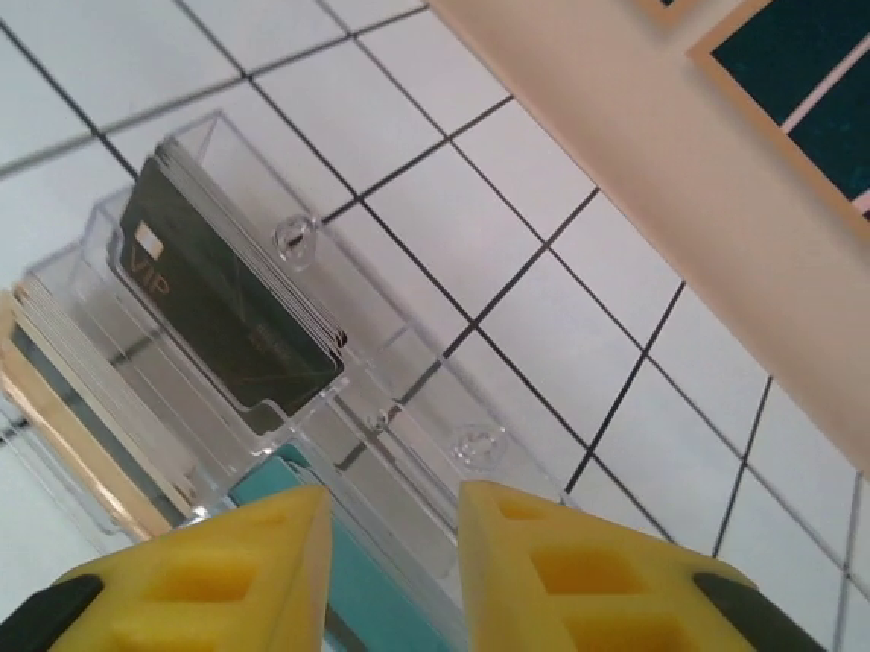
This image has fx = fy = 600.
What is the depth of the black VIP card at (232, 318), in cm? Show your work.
Real span ≈ 8.8 cm
Opposite edges: (130, 198), (304, 403)
Span in the image = sqrt((304 - 130)^2 + (403 - 198)^2) = 269 px
Depth = focal length * real span / span in the image = 600 * 8.8 / 269 = 19.6 cm
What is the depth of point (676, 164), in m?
0.455
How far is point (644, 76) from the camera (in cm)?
43.9
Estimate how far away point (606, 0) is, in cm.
42.9
